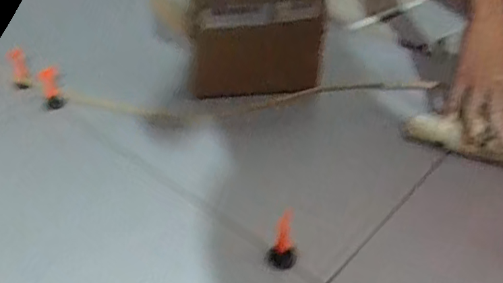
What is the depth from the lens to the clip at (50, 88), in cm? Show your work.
Edge pixels: (46, 67), (57, 109)
Real size parallel to the image plane: about 7.3 cm
Size in pixels = sqrt((57 - 46)^2 + (109 - 67)^2) = 43 px
Focal length: about 500 px
Distance from the camera = focal length * real size / size in pixels = 500 * 7.3 / 43 = 84.9 cm
